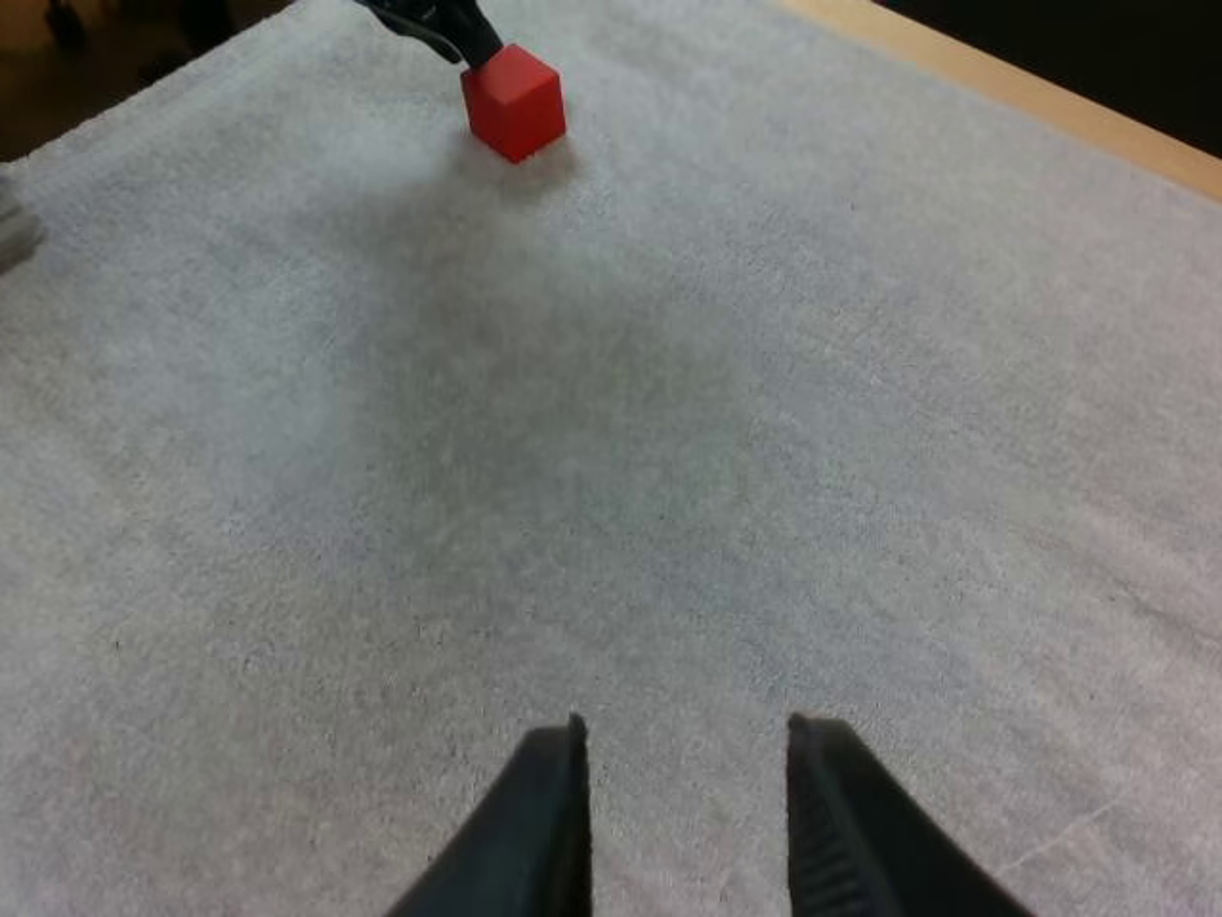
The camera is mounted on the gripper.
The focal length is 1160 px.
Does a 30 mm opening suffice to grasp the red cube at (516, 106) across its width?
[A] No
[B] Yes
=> [A] No
